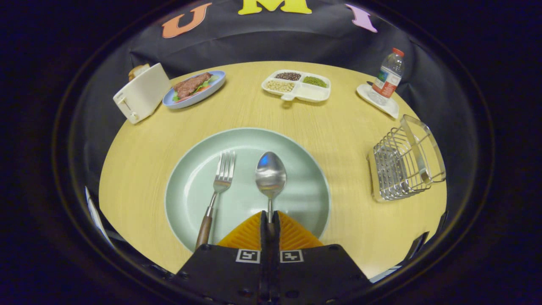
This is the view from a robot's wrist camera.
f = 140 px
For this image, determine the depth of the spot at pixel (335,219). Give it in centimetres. about 13.7 cm
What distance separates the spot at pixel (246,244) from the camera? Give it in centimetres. about 7.6 cm
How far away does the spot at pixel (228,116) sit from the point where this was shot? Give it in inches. about 9.5 in
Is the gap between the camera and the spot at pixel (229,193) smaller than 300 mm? yep
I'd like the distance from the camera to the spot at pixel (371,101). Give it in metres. about 0.270 m
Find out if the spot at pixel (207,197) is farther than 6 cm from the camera yep
